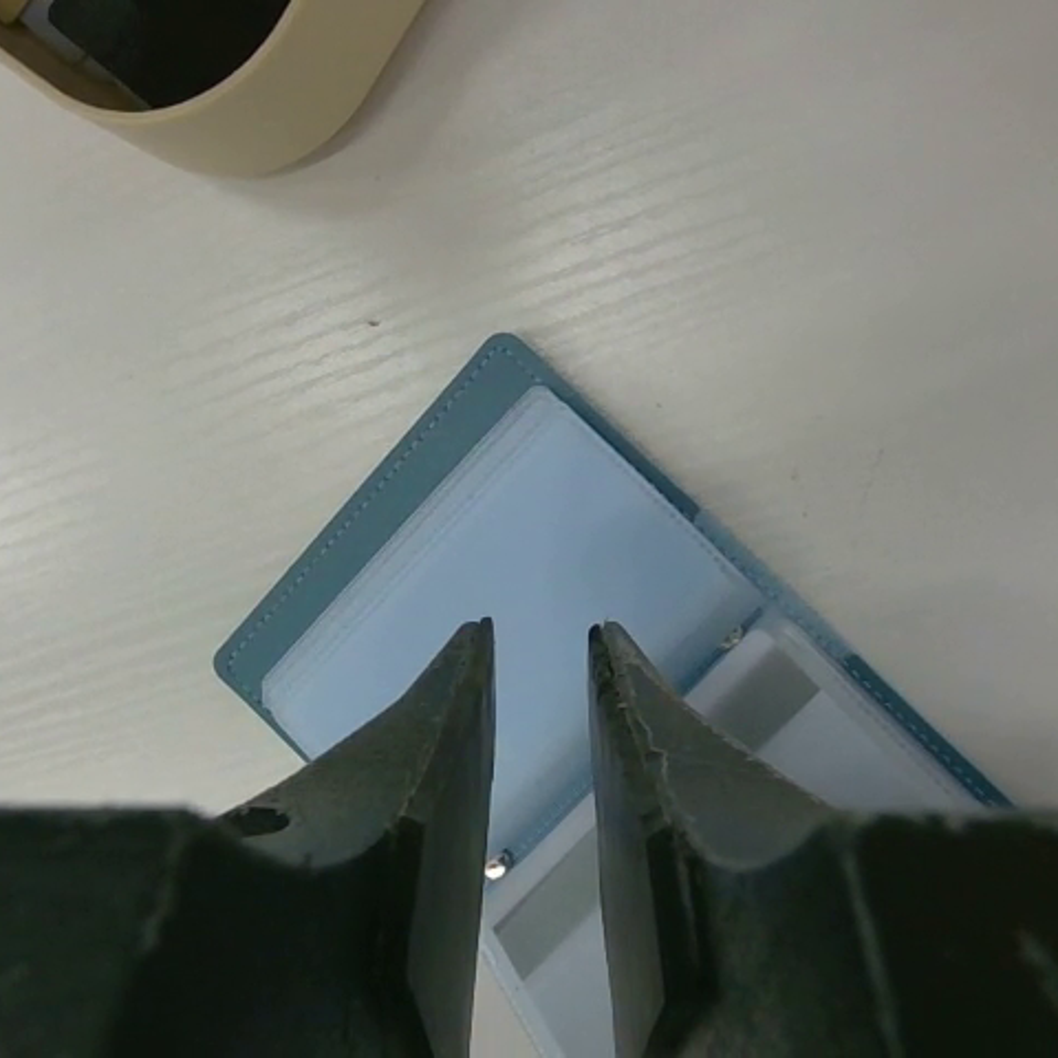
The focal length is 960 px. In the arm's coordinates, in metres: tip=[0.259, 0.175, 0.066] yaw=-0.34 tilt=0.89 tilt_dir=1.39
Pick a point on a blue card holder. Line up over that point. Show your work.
Blue card holder: pixel (516, 523)
Where the gripper would land: (594, 606)
Gap right in the picture ≈ -0.015 m
Gap up in the picture ≈ 0.018 m
Picture right, in the arm's axes = (cos(yaw), sin(yaw)) = (cos(-0.34), sin(-0.34)) = (0.943, -0.333)
Picture up, in the arm's axes = (-sin(yaw), cos(yaw)) = (0.333, 0.943)
Move = gap right * picture right + gap up * picture up = -0.015 * (0.943, -0.333) + 0.018 * (0.333, 0.943) = (-0.008, 0.022) m
Target = tip + move = (0.259, 0.175) + (-0.008, 0.022) = (0.251, 0.197) m
Distance to move = sqrt((-0.008)^2 + 0.022^2) = 0.023 m
Lined up already (within 0.02 m)? 0.023 >= 0.02, so no
